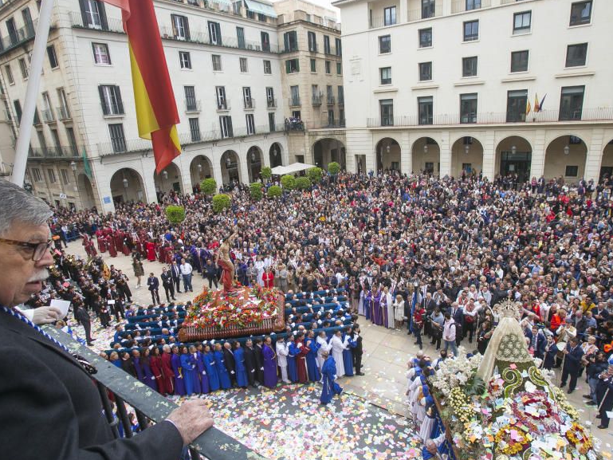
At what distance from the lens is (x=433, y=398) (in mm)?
8430

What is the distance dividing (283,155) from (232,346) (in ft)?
116

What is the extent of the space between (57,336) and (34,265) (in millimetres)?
1337

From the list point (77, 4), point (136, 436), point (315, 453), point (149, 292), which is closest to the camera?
point (136, 436)

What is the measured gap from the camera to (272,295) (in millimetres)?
13294

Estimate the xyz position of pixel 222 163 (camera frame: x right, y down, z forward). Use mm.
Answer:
(-8558, -6801, 40225)

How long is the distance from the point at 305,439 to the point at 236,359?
3165 millimetres

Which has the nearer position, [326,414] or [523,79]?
[326,414]

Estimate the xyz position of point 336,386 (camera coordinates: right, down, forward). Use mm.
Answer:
(833, 4271, 10721)

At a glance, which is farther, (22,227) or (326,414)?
(326,414)

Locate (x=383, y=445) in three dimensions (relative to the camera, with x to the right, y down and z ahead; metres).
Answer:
(1.74, 4.87, 8.84)

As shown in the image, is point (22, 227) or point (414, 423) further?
point (414, 423)

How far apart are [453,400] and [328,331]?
507cm

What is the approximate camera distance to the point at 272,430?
9.64m

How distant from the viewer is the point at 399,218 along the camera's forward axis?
22290 millimetres

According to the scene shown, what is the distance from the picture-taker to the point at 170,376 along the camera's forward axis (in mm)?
11600

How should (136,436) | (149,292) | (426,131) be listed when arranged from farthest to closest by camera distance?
(426,131) → (149,292) → (136,436)

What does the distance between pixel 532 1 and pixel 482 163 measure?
12.3 meters

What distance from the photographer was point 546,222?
776 inches

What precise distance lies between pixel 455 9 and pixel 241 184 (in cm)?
2351

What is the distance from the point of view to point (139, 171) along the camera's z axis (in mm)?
31843

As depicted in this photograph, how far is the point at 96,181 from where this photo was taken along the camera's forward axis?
29166 mm

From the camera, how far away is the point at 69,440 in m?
1.29
